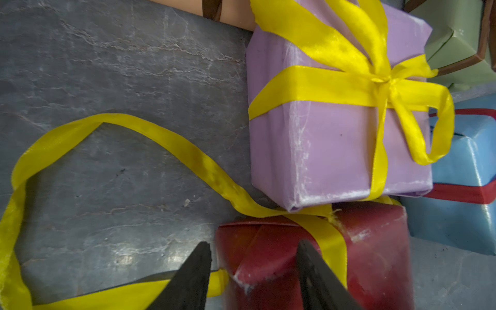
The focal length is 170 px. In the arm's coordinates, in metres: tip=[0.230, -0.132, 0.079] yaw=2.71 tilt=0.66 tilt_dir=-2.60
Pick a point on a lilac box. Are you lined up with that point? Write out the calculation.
Lilac box: at (312, 141)
Where the gripper would land if lowered straight down: (250, 251)
Offset right in the picture ≈ 0.032 m
Offset up in the picture ≈ 0.057 m
Picture right, in the arm's axes = (cos(yaw), sin(yaw)) = (cos(2.71), sin(2.71)) = (-0.908, 0.418)
Picture up, in the arm's axes = (-sin(yaw), cos(yaw)) = (-0.418, -0.908)
Move = offset right × picture right + offset up × picture up = 0.032 × (-0.908, 0.418) + 0.057 × (-0.418, -0.908) = (-0.053, -0.038) m
New position = tip + move = (0.230, -0.132) + (-0.053, -0.038) = (0.177, -0.170) m
Length of the move = √((-0.053)² + (-0.038)²) = 0.065 m
Lined up (within 0.02 m)? 0.065 ≥ 0.02, so no
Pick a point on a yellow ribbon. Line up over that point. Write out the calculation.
Yellow ribbon: at (367, 84)
Where the gripper would land if lowered straight down: (250, 251)
Offset right in the picture ≈ 0.071 m
Offset up in the picture ≈ 0.091 m
Picture right, in the arm's axes = (cos(yaw), sin(yaw)) = (cos(2.71), sin(2.71)) = (-0.908, 0.418)
Picture up, in the arm's axes = (-sin(yaw), cos(yaw)) = (-0.418, -0.908)
Move = offset right × picture right + offset up × picture up = 0.071 × (-0.908, 0.418) + 0.091 × (-0.418, -0.908) = (-0.103, -0.053) m
New position = tip + move = (0.230, -0.132) + (-0.103, -0.053) = (0.127, -0.185) m
Length of the move = √((-0.103)² + (-0.053)²) = 0.116 m
Already lined up (within 0.02 m)? 0.116 ≥ 0.02, so no
